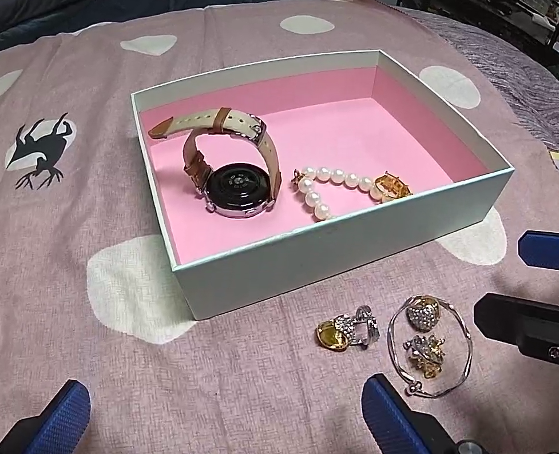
* **the spot at pixel (308, 235) z-depth:** 143 mm
* **the spot at pixel (490, 450) z-depth:** 124 mm
* **the spot at pixel (100, 266) z-depth:** 173 mm
